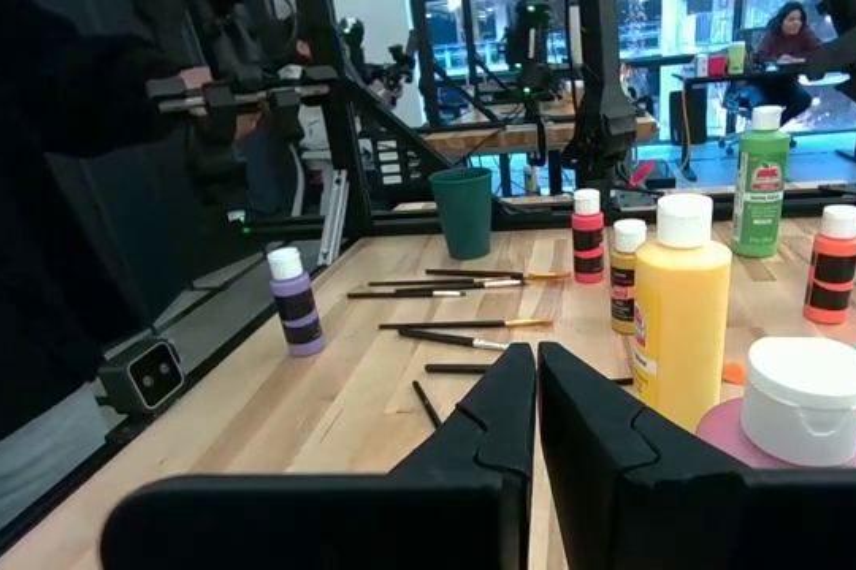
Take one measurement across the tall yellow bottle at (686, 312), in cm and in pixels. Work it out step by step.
True size ≈ 4.7 cm
Edge pixels: (634, 308), (725, 316)
Size in the image = √((725 - 634)² + (316 - 308)²) = 91 px
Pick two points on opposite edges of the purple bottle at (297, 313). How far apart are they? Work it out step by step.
True size ≈ 10.2 cm
Edge pixels: (282, 249), (308, 356)
Size in the image = √((308 - 282)² + (356 - 249)²) = 110 px
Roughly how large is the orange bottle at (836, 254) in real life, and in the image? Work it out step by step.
True size ≈ 10.3 cm
Edge pixels: (824, 324), (845, 207)
Size in the image = √((845 - 824)² + (324 - 207)²) = 119 px
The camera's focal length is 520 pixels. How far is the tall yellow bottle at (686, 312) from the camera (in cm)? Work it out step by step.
Distance from the camera = focal length · true size / size in the image = 520 · 4.7 / 91 = 26.9 cm
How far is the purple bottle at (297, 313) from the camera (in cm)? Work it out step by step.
Distance from the camera = focal length · true size / size in the image = 520 · 10.2 / 110 = 48.2 cm
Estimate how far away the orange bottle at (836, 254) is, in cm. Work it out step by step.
Distance from the camera = focal length · true size / size in the image = 520 · 10.3 / 119 = 45.0 cm
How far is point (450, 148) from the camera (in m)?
1.780
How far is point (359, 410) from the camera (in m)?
0.398
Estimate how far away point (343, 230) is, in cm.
75.3
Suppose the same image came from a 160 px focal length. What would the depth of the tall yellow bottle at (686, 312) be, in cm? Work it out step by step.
Distance from the camera = focal length · true size / size in the image = 160 · 4.7 / 91 = 8.3 cm
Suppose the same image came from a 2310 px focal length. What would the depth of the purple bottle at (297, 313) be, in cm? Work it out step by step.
Distance from the camera = focal length · true size / size in the image = 2310 · 10.2 / 110 = 214.2 cm
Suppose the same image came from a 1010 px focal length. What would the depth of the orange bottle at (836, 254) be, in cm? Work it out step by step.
Distance from the camera = focal length · true size / size in the image = 1010 · 10.3 / 119 = 87.4 cm
